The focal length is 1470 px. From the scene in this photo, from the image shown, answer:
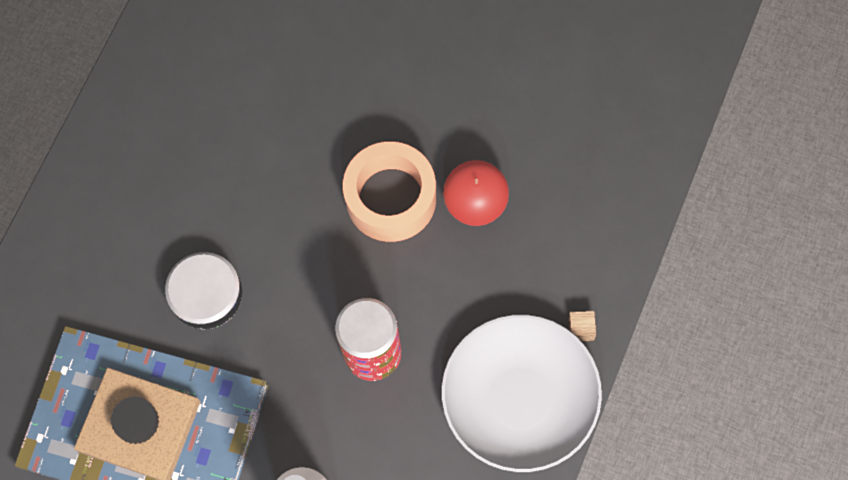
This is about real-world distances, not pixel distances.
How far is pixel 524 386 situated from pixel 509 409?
0.104ft

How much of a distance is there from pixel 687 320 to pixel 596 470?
1.035 ft

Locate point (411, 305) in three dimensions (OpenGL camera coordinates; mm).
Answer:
(-15, -76, -1709)

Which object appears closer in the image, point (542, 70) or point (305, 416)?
point (305, 416)

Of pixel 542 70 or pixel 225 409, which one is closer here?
pixel 225 409

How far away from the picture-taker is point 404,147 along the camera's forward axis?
1.718m

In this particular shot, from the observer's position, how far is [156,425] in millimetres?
1618

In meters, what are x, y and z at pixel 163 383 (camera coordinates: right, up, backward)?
(-0.295, -0.163, -1.667)

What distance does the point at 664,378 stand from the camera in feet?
8.467

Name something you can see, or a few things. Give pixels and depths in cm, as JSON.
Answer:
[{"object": "box", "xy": [147, 453], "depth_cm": 162.0}]

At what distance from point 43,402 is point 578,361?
1.989 ft

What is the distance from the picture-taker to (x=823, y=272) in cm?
263.2

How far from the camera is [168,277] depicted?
5.556 feet

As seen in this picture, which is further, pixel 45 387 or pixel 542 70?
pixel 542 70

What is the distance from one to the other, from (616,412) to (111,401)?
3.797 feet

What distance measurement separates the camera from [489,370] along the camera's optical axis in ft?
5.506

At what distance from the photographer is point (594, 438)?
100.46 inches

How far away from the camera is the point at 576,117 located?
1775 mm
